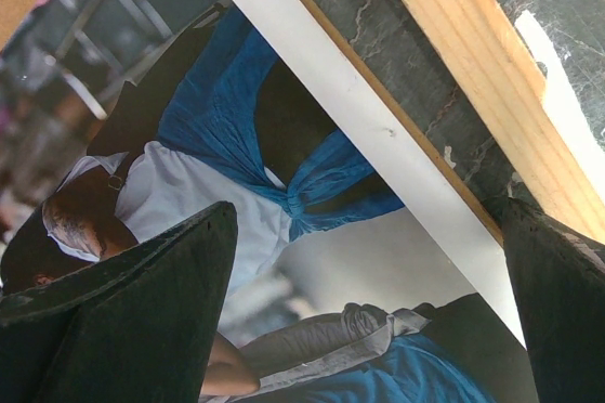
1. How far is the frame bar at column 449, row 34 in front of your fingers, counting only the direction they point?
~1.8 cm
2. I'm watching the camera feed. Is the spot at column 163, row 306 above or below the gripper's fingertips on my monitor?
Below
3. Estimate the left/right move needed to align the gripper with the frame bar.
Right: 2.1 cm
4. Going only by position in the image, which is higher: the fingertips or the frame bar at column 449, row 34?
The frame bar at column 449, row 34
